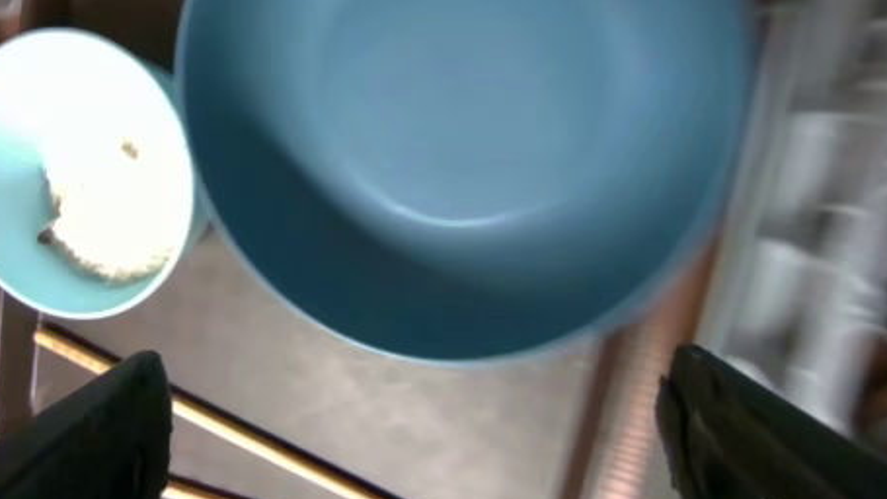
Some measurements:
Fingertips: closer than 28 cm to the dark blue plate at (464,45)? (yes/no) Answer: yes
